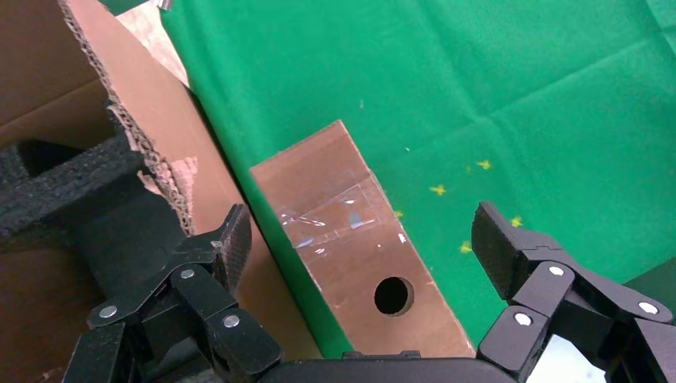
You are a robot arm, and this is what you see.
Camera-to-cardboard box located at (359, 248) range?
Options: 110 centimetres | 31 centimetres | 17 centimetres | 59 centimetres
17 centimetres
What's the distance to the surface at (312, 326) from the camera position?
Options: 65 centimetres | 26 centimetres | 41 centimetres
41 centimetres
I want the one farther from the camera, the surface at (532, 227) or the surface at (71, 203).
Options: the surface at (532, 227) | the surface at (71, 203)
the surface at (532, 227)
checking depth order, the surface at (535, 121) or the surface at (178, 88) nearer the camera?
Options: the surface at (535, 121) | the surface at (178, 88)
the surface at (178, 88)
